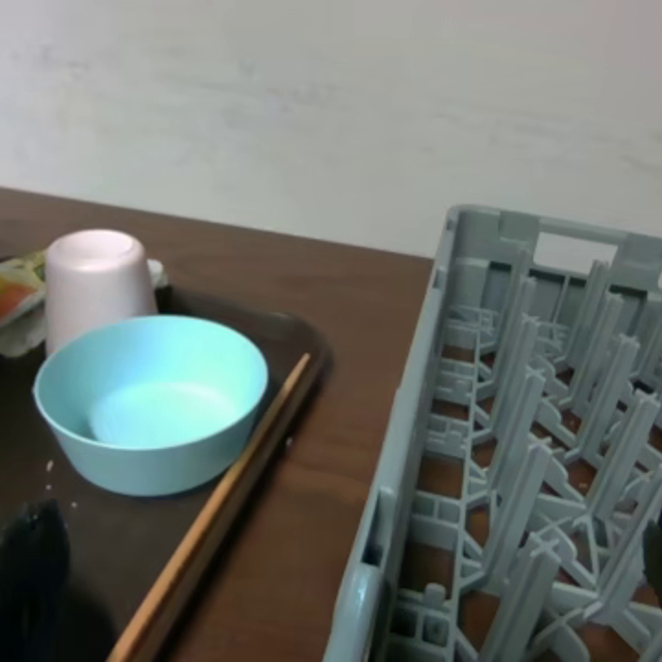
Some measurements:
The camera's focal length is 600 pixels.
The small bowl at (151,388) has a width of 4.5 inches.
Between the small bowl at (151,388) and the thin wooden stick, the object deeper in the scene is the small bowl.
